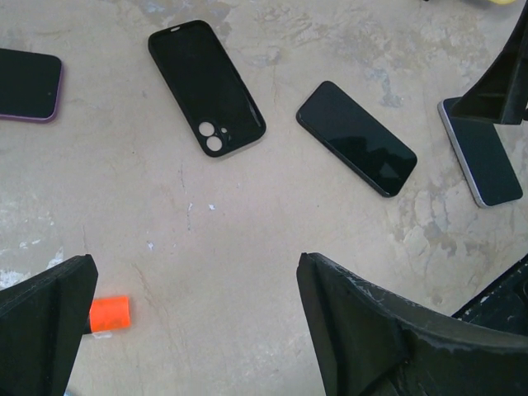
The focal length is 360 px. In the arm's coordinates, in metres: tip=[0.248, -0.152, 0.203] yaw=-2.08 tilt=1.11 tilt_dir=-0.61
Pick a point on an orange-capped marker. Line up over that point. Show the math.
Orange-capped marker: pixel (107, 318)
Going straight down, the gripper lands at: (166, 282)
Error right in the picture ≈ -0.048 m
Error up in the picture ≈ -0.030 m
Picture right, in the arm's axes = (cos(yaw), sin(yaw)) = (cos(-2.08), sin(-2.08)) = (-0.487, -0.873)
Picture up, in the arm's axes = (-sin(yaw), cos(yaw)) = (0.873, -0.487)
Move = error right * picture right + error up * picture up = -0.048 * (-0.487, -0.873) + (-0.030) * (0.873, -0.487) = (-0.003, 0.057) m
New position = tip + move = (0.248, -0.152) + (-0.003, 0.057) = (0.245, -0.095) m
Distance to move = sqrt((-0.003)^2 + 0.057^2) = 0.057 m
Lined up before moving (within 0.02 m)? 0.057 >= 0.02, so no
